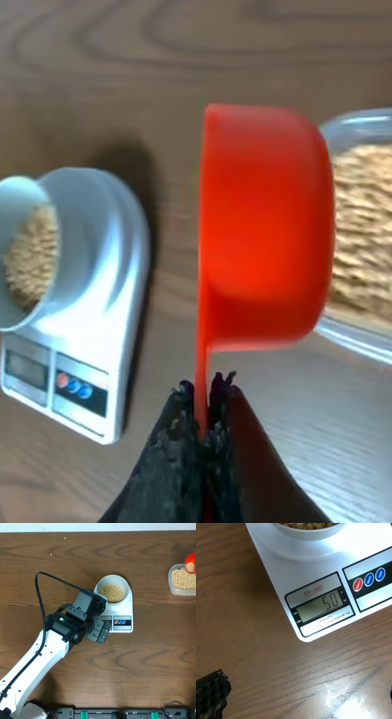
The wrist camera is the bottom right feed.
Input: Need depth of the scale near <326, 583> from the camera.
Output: approx. 19.9 cm
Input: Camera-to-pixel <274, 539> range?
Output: approx. 18.5 cm
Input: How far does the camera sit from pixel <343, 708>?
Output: approx. 21.9 cm
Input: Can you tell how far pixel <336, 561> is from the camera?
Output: approx. 19.6 cm
